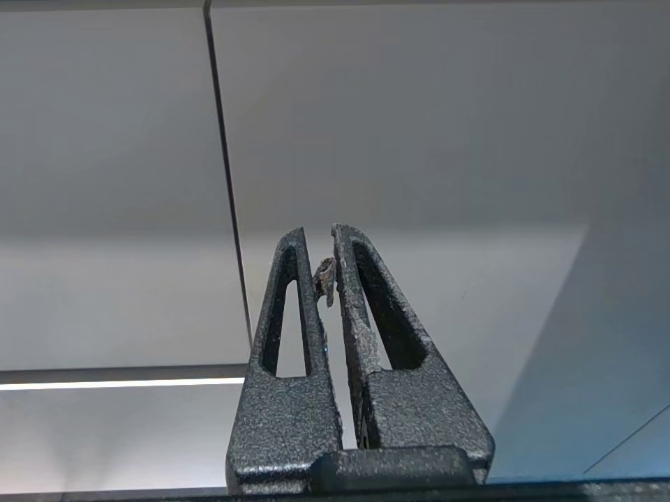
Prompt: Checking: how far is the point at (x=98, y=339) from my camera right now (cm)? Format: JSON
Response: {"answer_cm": 39.3}

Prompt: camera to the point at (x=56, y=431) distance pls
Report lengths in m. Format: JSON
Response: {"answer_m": 0.522}

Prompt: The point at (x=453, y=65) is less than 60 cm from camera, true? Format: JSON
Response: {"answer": true}

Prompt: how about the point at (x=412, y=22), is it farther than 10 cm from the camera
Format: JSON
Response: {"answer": true}

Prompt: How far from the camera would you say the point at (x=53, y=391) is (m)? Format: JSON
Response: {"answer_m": 0.451}

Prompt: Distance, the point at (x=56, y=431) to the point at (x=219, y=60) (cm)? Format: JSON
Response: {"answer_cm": 52.4}

